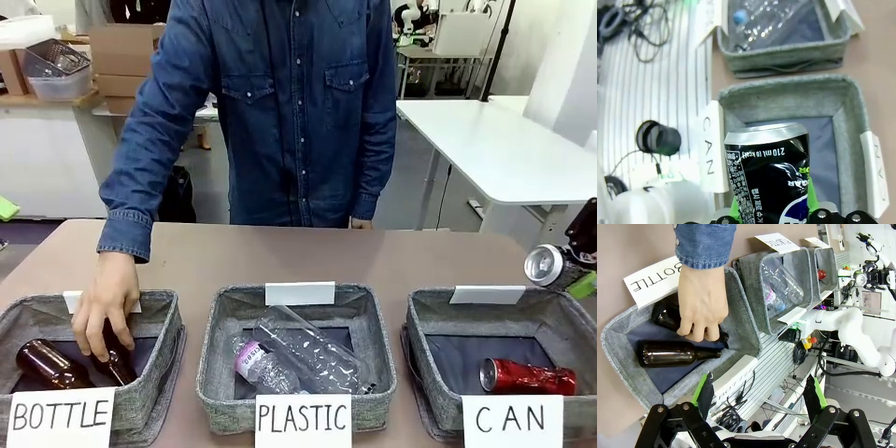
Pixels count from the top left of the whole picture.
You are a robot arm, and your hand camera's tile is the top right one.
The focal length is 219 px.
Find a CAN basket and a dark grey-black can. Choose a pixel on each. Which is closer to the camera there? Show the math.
CAN basket: at (852, 117), depth: about 34.5 cm
Dark grey-black can: at (769, 187), depth: about 10.9 cm
Depths: 10.9 < 34.5
Answer: dark grey-black can
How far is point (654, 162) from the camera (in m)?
0.556
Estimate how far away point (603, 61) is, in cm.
62.1
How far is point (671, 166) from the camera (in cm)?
54.8
